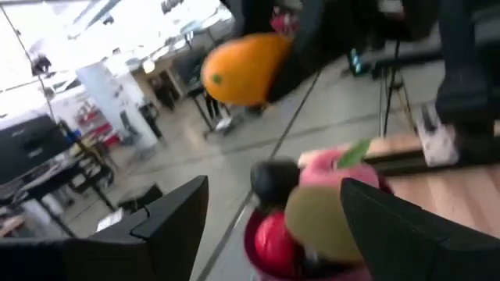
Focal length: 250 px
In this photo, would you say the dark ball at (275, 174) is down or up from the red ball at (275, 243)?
up
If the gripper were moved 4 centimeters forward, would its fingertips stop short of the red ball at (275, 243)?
yes
